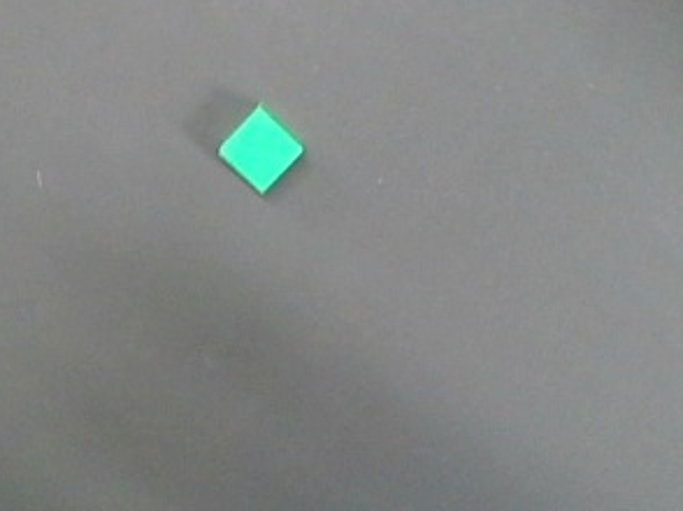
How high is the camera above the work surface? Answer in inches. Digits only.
22.0
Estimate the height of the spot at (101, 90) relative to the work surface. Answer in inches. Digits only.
0.0
